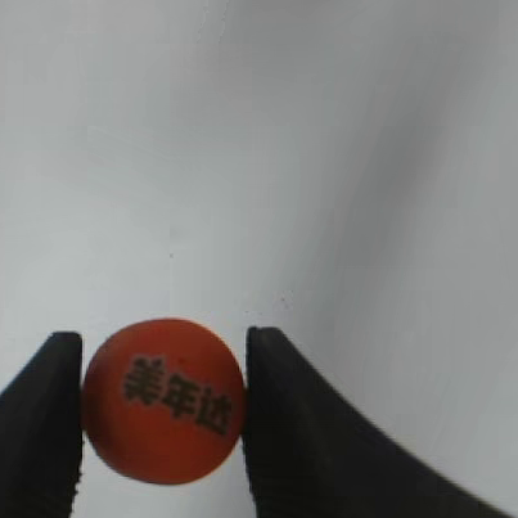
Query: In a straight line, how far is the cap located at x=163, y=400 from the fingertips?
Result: 0.7 in.
